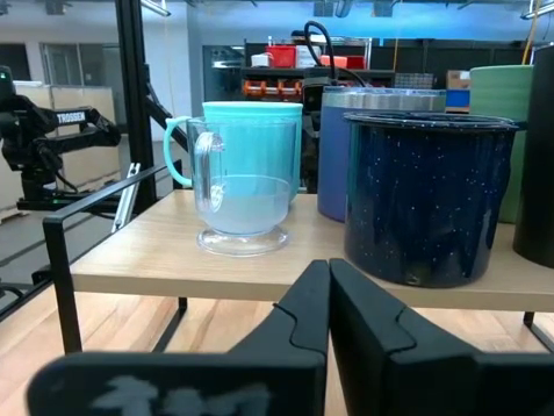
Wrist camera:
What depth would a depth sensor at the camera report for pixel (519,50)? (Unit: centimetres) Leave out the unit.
416
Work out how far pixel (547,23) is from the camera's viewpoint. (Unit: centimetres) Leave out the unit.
423
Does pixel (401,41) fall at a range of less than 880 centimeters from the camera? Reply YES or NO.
YES
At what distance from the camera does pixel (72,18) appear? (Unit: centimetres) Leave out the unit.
422
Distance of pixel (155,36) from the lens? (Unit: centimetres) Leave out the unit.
494
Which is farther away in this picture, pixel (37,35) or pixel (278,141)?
pixel (37,35)
